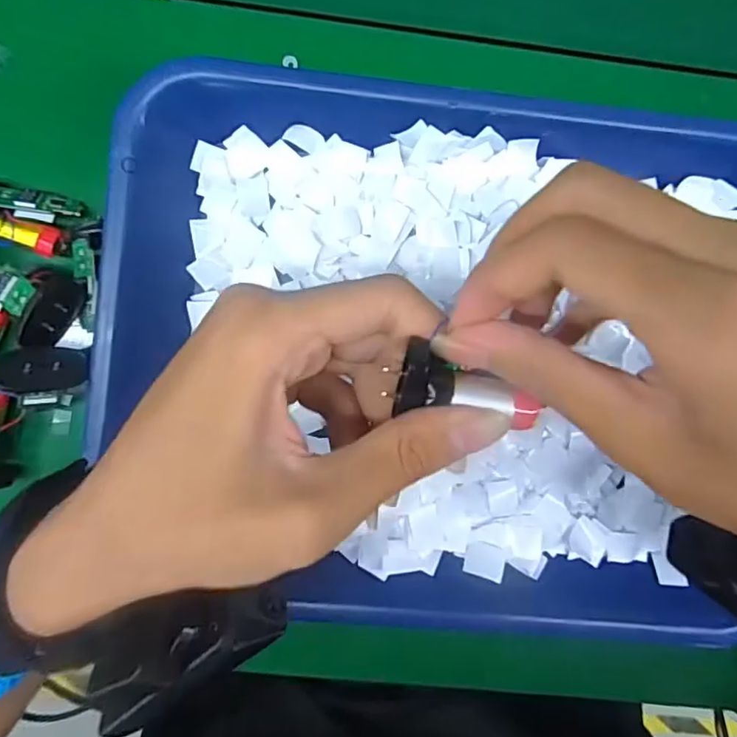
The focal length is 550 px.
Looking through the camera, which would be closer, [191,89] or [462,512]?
[191,89]

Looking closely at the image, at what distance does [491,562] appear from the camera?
280 mm

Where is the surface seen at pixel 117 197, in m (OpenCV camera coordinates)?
(-0.111, -0.079, 0.258)

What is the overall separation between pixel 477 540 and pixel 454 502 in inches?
0.89

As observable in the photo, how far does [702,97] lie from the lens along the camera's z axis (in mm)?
464

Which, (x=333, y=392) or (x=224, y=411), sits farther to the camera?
(x=333, y=392)

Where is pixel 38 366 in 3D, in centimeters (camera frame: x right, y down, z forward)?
(-13.9, -0.3, 26.0)

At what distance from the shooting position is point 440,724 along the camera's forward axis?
301 mm

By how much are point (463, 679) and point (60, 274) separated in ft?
0.93

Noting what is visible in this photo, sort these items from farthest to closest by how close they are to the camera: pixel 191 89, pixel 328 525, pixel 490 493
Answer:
1. pixel 490 493
2. pixel 191 89
3. pixel 328 525

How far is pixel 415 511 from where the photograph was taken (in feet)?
0.92

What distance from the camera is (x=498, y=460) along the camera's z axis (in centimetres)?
27.9

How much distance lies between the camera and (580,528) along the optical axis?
0.28m

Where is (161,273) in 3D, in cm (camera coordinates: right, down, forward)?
(-9.8, -4.8, 27.8)

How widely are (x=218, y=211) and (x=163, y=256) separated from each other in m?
0.03

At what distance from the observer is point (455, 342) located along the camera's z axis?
16.1cm

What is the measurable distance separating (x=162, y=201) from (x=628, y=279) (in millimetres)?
229

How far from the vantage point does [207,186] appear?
28.1 cm

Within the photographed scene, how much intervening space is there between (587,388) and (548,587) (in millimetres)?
171

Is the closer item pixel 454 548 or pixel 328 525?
pixel 328 525

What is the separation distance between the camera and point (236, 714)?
1.060ft

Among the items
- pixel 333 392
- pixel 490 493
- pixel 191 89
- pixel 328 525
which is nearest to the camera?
pixel 328 525
